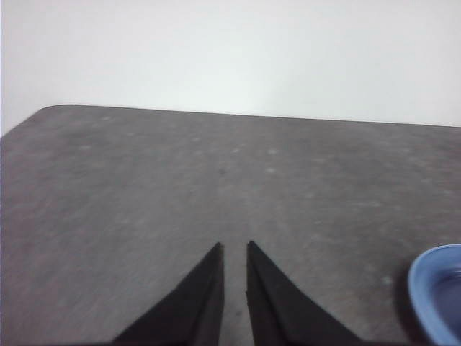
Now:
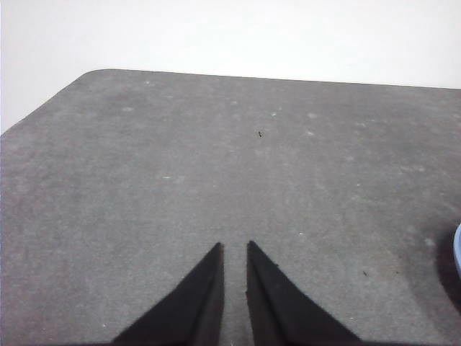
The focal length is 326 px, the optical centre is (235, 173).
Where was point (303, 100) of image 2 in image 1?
[264, 136]
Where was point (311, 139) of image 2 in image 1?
[272, 176]
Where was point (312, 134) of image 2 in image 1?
[273, 171]
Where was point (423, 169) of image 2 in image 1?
[378, 205]
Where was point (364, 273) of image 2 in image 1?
hidden
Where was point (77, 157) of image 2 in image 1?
[28, 202]
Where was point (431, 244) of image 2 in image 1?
[389, 281]
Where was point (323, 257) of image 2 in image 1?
hidden
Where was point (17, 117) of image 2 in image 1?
out of view
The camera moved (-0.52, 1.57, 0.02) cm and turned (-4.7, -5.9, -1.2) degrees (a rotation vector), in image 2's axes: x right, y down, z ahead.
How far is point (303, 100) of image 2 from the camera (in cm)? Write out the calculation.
In image 1: (264, 136)
Lens distortion: small
With the camera's turn undone = (264, 136) rotated by (4.7, 5.9, 1.2) degrees = (300, 109)
Disparity in y = 109 − 100 = 9 px, too small to triangulate
Estimated depth ≈ 61.4 cm
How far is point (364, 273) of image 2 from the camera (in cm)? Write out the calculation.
In image 1: hidden, so can't triangulate
Estimated depth ≈ 26.9 cm
